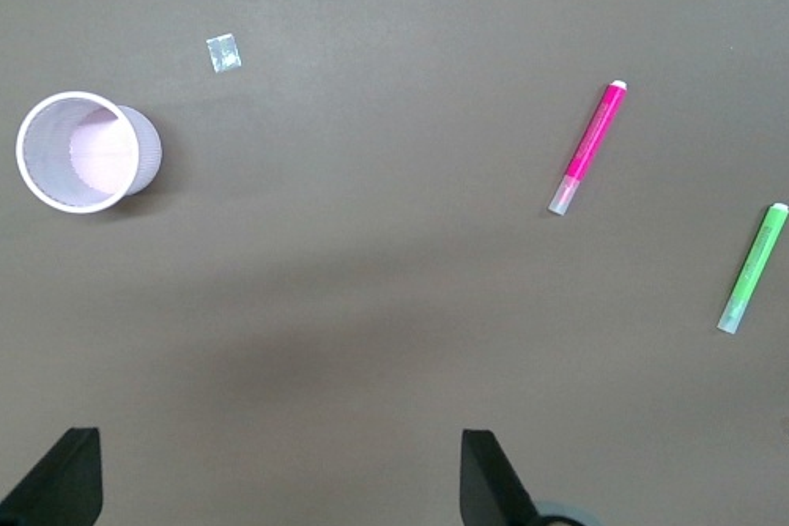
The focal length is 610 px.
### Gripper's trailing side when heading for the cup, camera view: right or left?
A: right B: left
A: right

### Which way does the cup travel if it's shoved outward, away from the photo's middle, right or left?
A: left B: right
A: left

